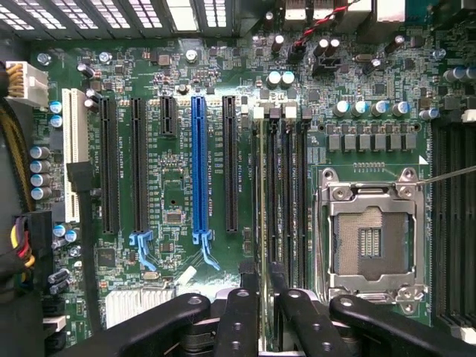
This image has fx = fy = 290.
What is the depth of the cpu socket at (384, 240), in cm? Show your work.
Actual size ≈ 6.9 cm
Edges: (327, 242), (424, 239)
Size in the image = √((424 - 327)² + (242 - 239)²) = 97 px
Distance = focal length · actual size / size in the image = 290 · 6.9 / 97 = 20.6 cm
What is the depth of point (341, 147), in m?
0.200
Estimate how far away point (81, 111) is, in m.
0.189
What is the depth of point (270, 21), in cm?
18.9
